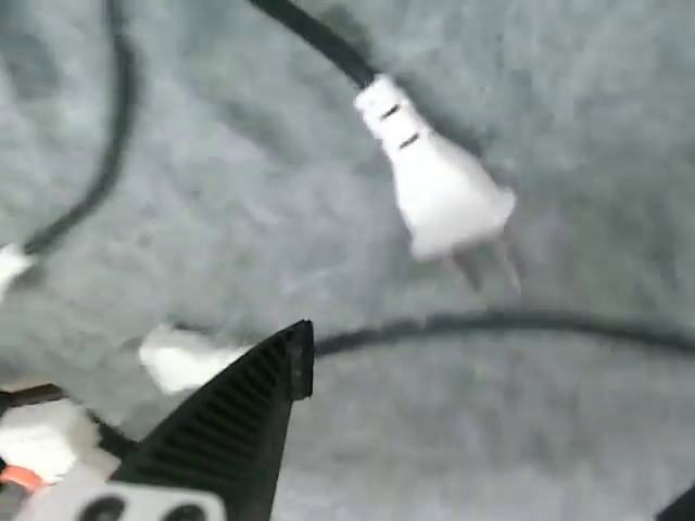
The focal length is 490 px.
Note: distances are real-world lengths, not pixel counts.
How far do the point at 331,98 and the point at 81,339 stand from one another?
14.2 centimetres

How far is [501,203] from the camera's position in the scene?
0.402ft

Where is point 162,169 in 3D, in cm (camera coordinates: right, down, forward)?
(-5.6, -2.6, 14.0)

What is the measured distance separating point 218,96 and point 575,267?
103 millimetres

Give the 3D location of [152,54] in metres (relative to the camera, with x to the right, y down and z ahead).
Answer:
(-0.051, -0.051, 0.122)

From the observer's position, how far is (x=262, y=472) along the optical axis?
8.9 centimetres

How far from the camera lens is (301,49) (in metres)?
0.115

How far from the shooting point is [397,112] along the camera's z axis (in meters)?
0.115

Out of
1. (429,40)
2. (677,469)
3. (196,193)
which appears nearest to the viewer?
(429,40)

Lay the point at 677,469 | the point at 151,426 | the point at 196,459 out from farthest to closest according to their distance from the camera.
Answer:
1. the point at 151,426
2. the point at 677,469
3. the point at 196,459

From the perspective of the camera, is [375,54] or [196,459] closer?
[196,459]

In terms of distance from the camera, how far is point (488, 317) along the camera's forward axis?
146 mm

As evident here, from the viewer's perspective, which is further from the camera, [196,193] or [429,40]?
[196,193]

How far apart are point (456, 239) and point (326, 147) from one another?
4.1 centimetres

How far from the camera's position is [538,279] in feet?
0.444

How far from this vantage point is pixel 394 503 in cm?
21.2

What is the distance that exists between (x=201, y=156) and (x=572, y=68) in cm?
9.5

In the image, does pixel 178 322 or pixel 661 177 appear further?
pixel 178 322

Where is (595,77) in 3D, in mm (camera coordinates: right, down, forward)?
(52, -40, 107)

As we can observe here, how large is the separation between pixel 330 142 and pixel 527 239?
0.057 metres

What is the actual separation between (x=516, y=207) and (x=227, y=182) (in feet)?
0.258

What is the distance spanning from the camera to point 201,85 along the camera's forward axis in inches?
4.87

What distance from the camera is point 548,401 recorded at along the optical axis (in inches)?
6.26
